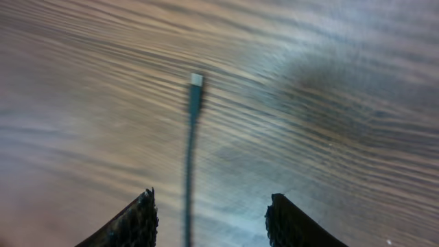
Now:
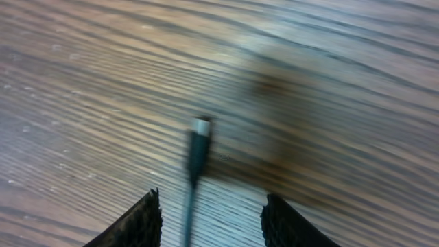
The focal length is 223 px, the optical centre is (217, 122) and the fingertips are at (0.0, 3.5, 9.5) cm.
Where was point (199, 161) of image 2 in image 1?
[196, 106]
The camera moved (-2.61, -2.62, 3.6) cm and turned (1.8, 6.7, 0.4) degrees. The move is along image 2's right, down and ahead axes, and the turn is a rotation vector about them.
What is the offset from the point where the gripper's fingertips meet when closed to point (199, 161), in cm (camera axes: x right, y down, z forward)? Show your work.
Same point in image 1: (196, 106)
Lens distortion: small
Corrected for the turn = (196, 106) rotated by (-1.8, -6.7, -0.4) degrees = (169, 113)
Shift in y = 113 − 161 = -48 px
Pixels from centre = 113 − 122 = -9 px
Depth = (focal length × move down − pixels from centre × move ahead) ÷ shift = (223 × (-2.62) − (-9) × 3.6) ÷ (-48) = (-584.26 − (-32.4)) ÷ (-48) = -551.86 ÷ (-48) = 11.5 cm
Right of the camera = (x − centre x) × depth ÷ focal length = (199 − 217) × 11.5 ÷ 223 = -0.9 cm
Down from the camera = (y − centre y) × depth ÷ focal length = (161 − 122) × 11.5 ÷ 223 = 2.0 cm
Offset = (right, down, depth) − fingertips = (-0.9, 2.0, 11.5) − (0.0, 3.5, 9.5) = (-0.9, -1.5, 2.0) cm
If I closed now, would that point be between the fingertips? no
